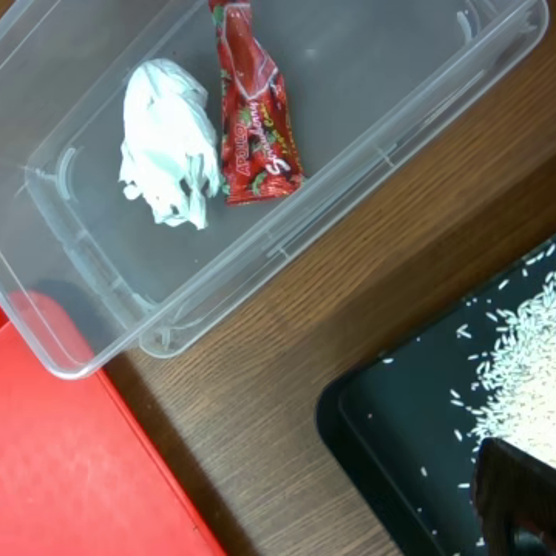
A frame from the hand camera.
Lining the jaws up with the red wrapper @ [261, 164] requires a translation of 17 mm to the right and 5 mm up.
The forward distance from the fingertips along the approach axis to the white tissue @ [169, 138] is 255 mm.
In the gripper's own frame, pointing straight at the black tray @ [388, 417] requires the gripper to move down.
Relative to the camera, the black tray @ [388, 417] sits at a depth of 305 mm.
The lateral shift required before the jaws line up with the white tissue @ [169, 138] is 42 mm to the left.
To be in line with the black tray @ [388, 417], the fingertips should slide 95 mm to the right.
